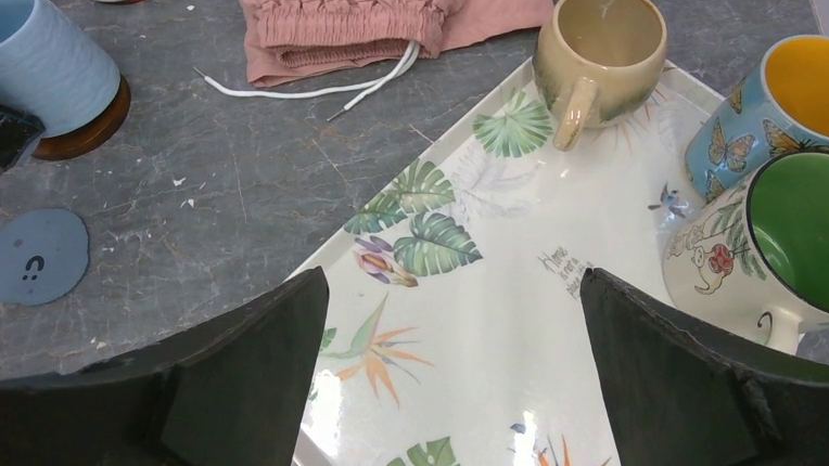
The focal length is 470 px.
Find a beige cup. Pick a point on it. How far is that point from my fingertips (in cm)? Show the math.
Where the fingertips would meet: pixel (452, 277), depth ~ 15.0 cm
Beige cup: pixel (602, 43), depth ~ 39.6 cm
Ahead = object depth - fingertip depth = 39.6 - 15.0 = 24.6 cm
Right of the fingertips ~ 12.4 cm
Down from the fingertips ~ -17.0 cm
Total distance = sqrt(ahead**2 + right**2 + down**2) = sqrt(24.6**2 + 12.4**2 + (-17.0)**2) = 32.4 cm
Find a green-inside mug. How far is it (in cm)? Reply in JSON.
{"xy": [793, 258], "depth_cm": 34.9}
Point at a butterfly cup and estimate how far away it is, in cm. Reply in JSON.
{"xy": [816, 99], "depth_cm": 32.9}
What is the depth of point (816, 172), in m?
0.293
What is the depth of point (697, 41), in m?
0.456
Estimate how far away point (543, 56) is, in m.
0.362
